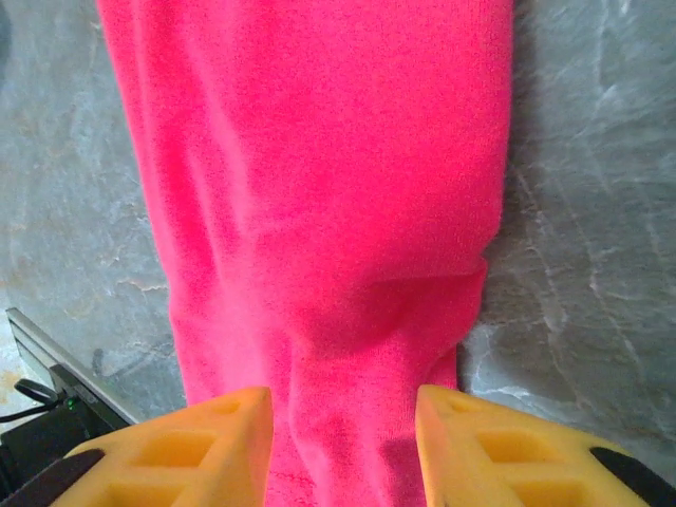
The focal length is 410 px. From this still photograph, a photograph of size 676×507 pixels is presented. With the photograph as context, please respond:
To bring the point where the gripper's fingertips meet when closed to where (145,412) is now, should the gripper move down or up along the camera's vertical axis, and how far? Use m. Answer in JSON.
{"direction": "down", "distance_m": 0.080}

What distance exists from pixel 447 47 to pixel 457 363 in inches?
2.96

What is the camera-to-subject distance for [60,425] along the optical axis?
1.164ft

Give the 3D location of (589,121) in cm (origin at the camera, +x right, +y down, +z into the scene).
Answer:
(4.5, -2.3, 7.5)

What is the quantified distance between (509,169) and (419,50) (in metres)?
0.031

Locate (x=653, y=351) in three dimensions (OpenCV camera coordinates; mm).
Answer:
(59, 19, 78)

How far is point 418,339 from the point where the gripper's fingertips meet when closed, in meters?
0.026

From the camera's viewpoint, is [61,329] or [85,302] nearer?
[85,302]

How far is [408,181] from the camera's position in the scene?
92mm

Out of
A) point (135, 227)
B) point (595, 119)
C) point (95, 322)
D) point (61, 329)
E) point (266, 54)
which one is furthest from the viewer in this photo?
point (61, 329)

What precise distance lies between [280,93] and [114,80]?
0.130 meters

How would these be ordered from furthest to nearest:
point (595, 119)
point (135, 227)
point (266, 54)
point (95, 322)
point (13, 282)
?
1. point (13, 282)
2. point (95, 322)
3. point (135, 227)
4. point (266, 54)
5. point (595, 119)

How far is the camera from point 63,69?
225mm

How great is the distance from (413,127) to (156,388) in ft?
0.803

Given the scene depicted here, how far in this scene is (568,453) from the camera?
0.204ft

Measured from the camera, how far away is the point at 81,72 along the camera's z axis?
0.211m

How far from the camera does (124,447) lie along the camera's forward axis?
6.5cm

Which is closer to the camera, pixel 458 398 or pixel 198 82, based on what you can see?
pixel 458 398

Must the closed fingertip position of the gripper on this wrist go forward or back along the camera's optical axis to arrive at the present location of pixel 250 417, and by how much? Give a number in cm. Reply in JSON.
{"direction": "back", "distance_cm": 1.8}

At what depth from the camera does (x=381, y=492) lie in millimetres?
118

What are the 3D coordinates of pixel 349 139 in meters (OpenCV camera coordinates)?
(0.002, -0.026, 0.098)

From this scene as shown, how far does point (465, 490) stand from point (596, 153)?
0.205 feet

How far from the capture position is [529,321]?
0.092 meters

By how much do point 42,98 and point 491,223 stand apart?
29.3cm

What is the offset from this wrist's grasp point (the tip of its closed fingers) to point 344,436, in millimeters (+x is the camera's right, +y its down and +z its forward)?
(0, 18, 24)

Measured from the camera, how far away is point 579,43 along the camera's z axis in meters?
0.073

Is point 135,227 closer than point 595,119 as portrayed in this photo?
No
